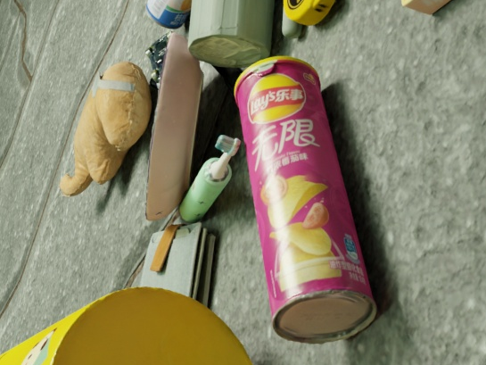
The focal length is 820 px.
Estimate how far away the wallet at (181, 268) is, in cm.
81.0
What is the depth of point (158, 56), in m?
0.966
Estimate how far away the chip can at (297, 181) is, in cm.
60.0
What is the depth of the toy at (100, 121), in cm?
108.2
